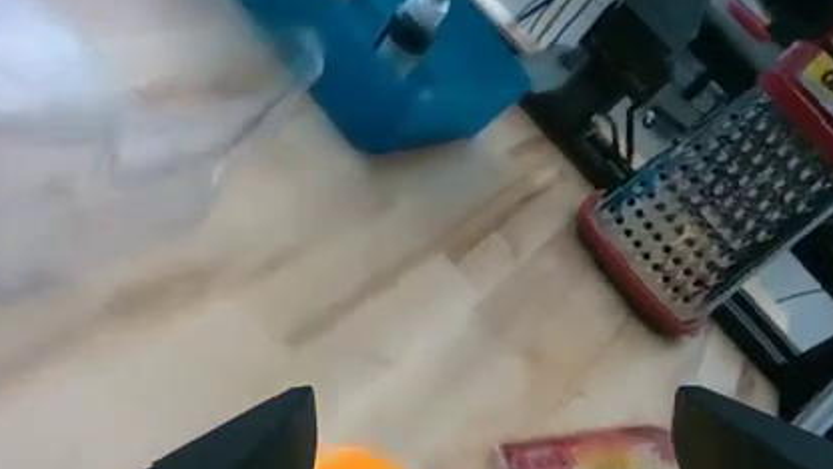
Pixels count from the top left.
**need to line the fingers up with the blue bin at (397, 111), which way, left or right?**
left

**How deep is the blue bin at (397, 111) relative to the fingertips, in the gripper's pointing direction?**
0.344 m

